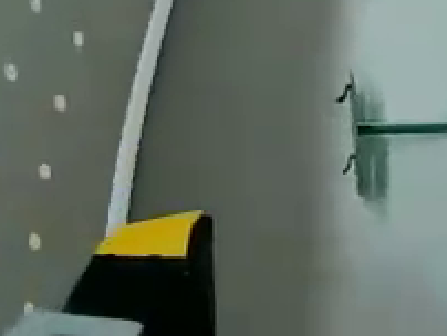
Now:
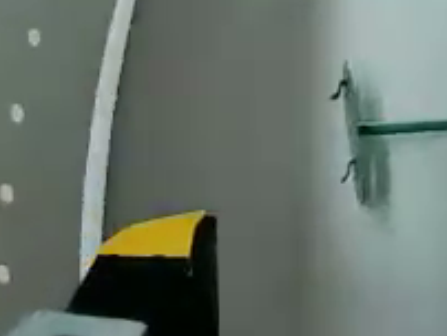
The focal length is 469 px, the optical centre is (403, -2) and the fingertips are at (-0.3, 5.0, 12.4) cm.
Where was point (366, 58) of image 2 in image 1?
[371, 68]
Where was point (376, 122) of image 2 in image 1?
[378, 122]
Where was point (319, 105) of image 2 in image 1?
[327, 108]
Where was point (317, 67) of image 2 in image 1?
[328, 75]
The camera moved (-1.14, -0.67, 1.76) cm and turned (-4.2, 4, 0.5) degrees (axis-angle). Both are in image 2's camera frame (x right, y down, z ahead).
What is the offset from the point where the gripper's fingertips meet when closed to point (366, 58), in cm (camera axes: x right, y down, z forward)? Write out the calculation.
Same point in image 1: (371, 68)
Lens distortion: small
Corrected for the turn = (371, 68) rotated by (4.2, -4, -0.5) degrees = (339, 34)
Shift in x = 339 - 366 = -27 px
Pixels from centre = 339 - 403 = -64 px
Depth = (focal length × move right - pixels from centre × move ahead) / shift = (469 × (-1.14) - (-64) × 1.76) / (-27) = (-534.66 - (-112.64)) / (-27) = -422.02 / (-27) = 15.6 cm
Right of the camera = (x - centre x) × depth / focal length = (366 - 403) × 15.6 / 469 = -1.2 cm
Down from the camera = (y - centre y) × depth / focal length = (58 - (-2)) × 15.6 / 469 = 2.0 cm
From the fingertips = (right, down, depth) - fingertips = (-1.2, 2.0, 15.6) - (-0.3, 5.0, 12.4) = (-0.9, -3.0, 3.2) cm
Between the fingers? no
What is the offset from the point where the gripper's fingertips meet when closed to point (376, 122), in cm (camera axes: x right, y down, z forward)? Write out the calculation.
Same point in image 1: (378, 122)
Lens distortion: small
Corrected for the turn = (378, 122) rotated by (4.2, -4, -0.5) degrees = (347, 87)
Shift in y = 87 - 122 = -35 px
Pixels from centre = 87 - (-2) = 89 px
Depth = (focal length × move down - pixels from centre × move ahead) / shift = (469 × (-0.67) - 89 × 1.76) / (-35) = (-314.23 - 156.64) / (-35) = -470.87 / (-35) = 13.5 cm
Right of the camera = (x - centre x) × depth / focal length = (376 - 403) × 13.5 / 469 = -0.8 cm
Down from the camera = (y - centre y) × depth / focal length = (122 - (-2)) × 13.5 / 469 = 3.6 cm
From the fingertips = (right, down, depth) - fingertips = (-0.8, 3.6, 13.5) - (-0.3, 5.0, 12.4) = (-0.5, -1.4, 1.1) cm
Between the fingers? maybe
